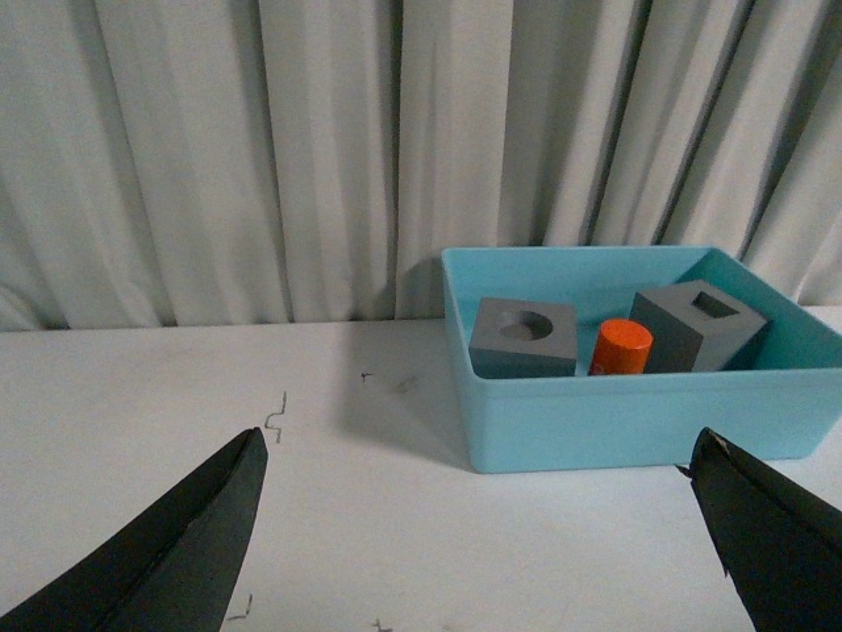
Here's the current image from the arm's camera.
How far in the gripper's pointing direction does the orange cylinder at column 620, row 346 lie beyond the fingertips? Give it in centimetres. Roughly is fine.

~30 centimetres.

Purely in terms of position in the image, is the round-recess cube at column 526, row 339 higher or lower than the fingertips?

Higher.

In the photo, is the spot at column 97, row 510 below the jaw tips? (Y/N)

Y.

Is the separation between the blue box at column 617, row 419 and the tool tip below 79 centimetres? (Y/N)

Y.

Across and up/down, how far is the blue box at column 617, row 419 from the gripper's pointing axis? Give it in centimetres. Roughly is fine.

14 centimetres right; 20 centimetres down.

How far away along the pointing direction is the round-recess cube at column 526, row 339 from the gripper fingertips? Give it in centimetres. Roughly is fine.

~33 centimetres.

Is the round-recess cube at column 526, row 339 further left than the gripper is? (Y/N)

N.

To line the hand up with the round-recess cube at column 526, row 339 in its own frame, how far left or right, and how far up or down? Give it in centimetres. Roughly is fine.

9 centimetres right; 18 centimetres down.

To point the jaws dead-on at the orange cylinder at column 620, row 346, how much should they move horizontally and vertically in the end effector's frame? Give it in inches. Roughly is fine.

6 inches right; 7 inches down.

